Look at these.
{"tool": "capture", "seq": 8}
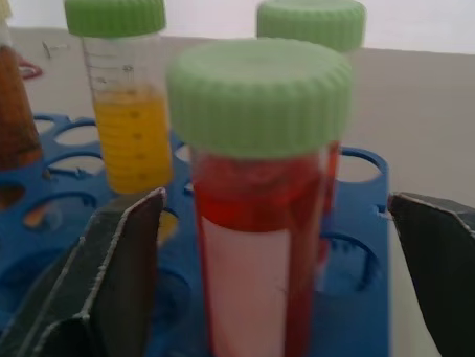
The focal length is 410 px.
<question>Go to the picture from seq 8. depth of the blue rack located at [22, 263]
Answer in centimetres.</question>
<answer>14.1cm</answer>
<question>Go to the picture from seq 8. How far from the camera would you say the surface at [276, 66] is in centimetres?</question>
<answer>7.5cm</answer>
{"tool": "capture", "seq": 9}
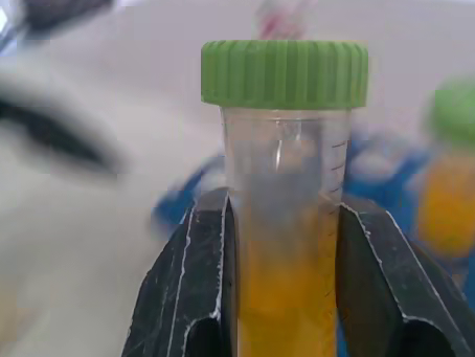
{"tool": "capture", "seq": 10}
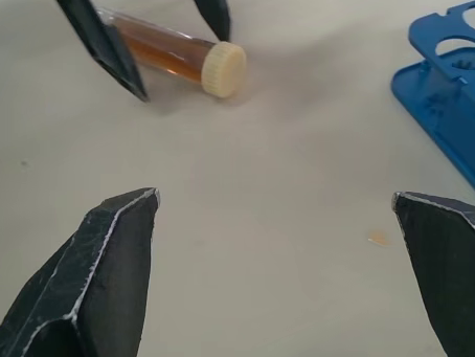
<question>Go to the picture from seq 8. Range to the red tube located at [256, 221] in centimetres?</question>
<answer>8.2cm</answer>
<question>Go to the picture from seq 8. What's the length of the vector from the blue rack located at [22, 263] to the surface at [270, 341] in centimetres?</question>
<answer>9.0cm</answer>
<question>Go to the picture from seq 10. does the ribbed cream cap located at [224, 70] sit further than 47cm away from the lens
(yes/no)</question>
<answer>no</answer>
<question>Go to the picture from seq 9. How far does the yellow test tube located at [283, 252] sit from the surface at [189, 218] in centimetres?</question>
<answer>2.0cm</answer>
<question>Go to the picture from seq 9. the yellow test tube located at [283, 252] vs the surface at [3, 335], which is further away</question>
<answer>the surface at [3, 335]</answer>
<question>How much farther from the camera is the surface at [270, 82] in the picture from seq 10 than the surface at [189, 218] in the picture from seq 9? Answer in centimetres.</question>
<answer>20.3cm</answer>
